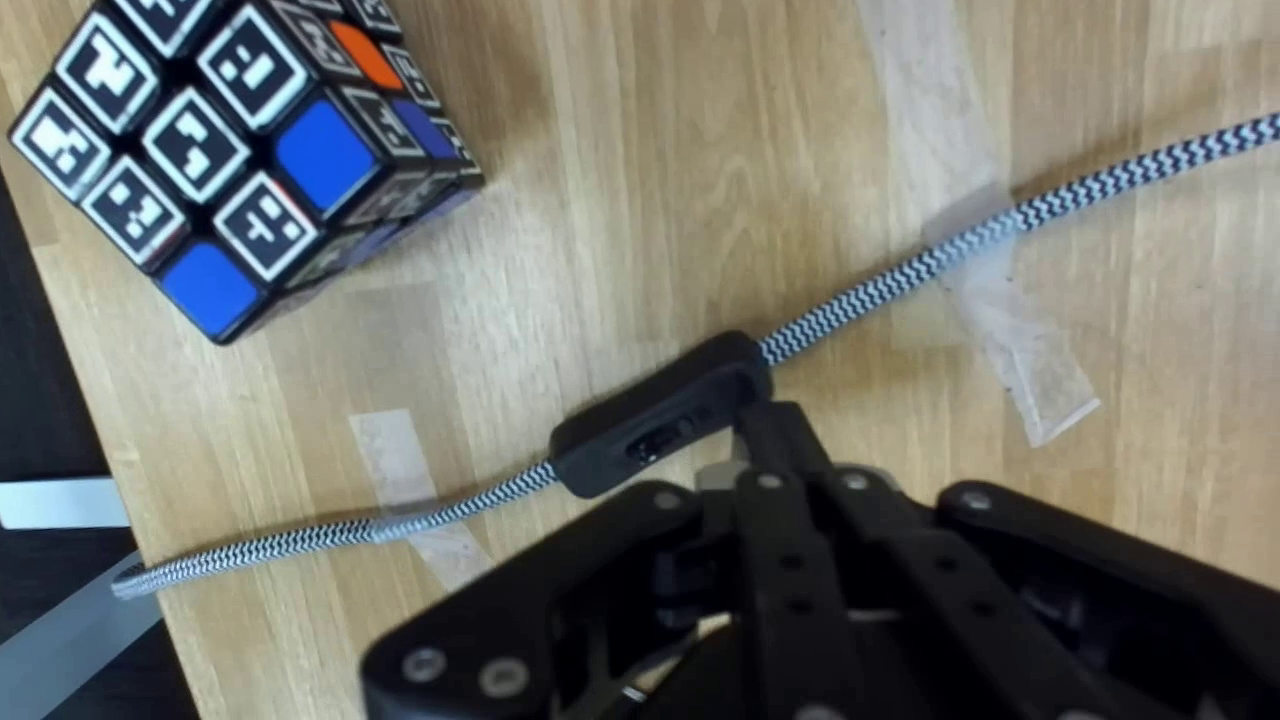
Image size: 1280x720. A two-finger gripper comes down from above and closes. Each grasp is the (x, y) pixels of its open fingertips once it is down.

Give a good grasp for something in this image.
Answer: [[693, 303], [770, 430]]

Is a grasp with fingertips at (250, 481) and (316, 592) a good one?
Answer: Yes

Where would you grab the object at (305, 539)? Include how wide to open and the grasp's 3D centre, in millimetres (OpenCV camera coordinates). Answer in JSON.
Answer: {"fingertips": [[297, 487], [342, 572]], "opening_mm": 29, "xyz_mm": [-93, 49, 213]}

